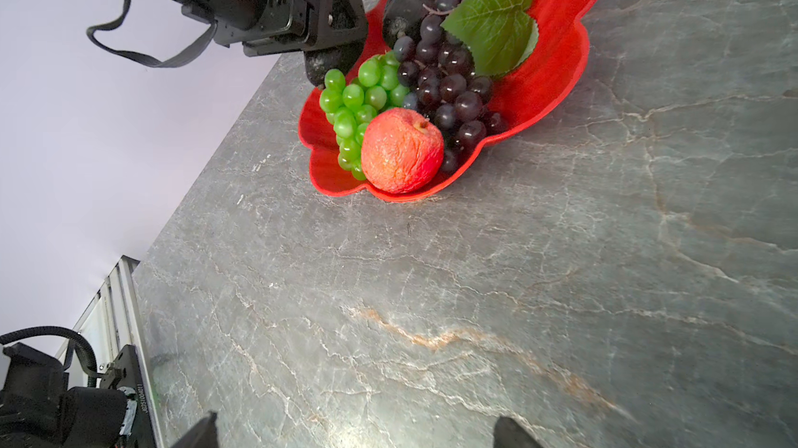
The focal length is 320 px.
Q1. Point to the red apple.
A1. (403, 149)

Q2. Locate the red fruit bowl with one point.
A2. (550, 69)

Q3. Where in the image can you see a green leaf?
A3. (490, 24)

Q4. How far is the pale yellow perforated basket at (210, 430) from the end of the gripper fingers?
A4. Pale yellow perforated basket not found

